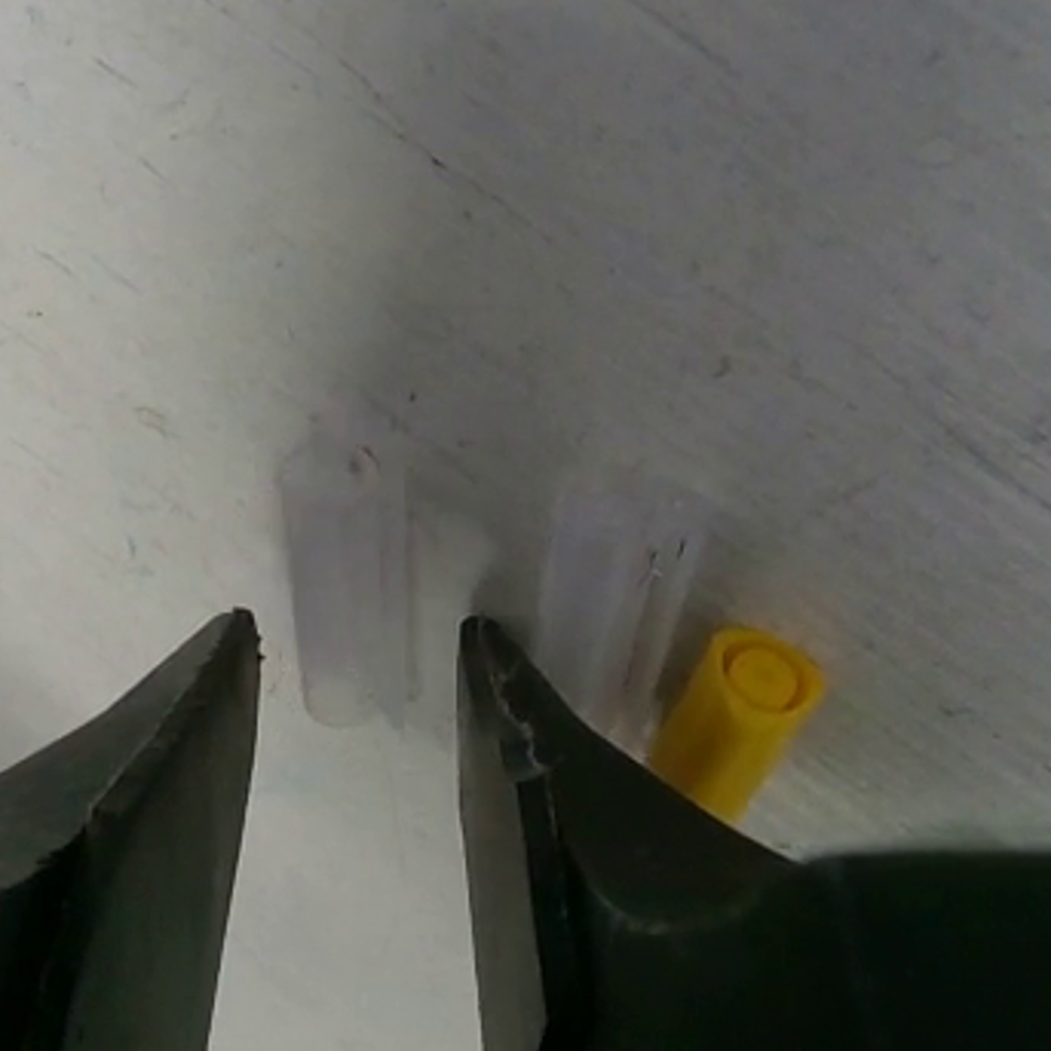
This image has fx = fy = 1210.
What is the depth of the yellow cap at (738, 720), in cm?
12.5
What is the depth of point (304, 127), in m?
0.115
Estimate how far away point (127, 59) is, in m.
0.121
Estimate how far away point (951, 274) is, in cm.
9.3
